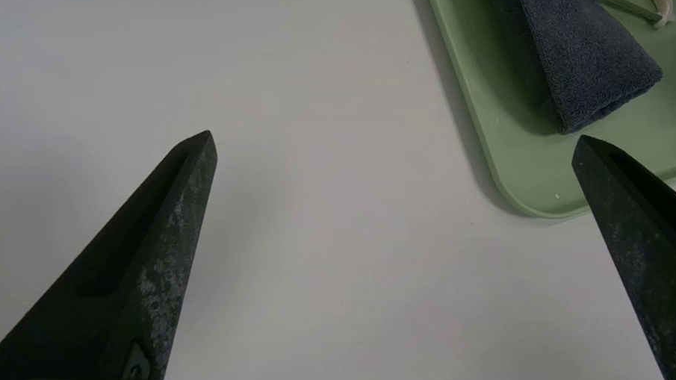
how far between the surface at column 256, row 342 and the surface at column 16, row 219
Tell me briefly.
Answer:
Approximately 13.8 centimeters.
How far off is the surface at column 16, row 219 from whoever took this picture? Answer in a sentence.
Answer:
I'd estimate 25.2 centimeters.
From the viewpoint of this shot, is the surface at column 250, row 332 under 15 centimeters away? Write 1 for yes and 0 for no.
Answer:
0
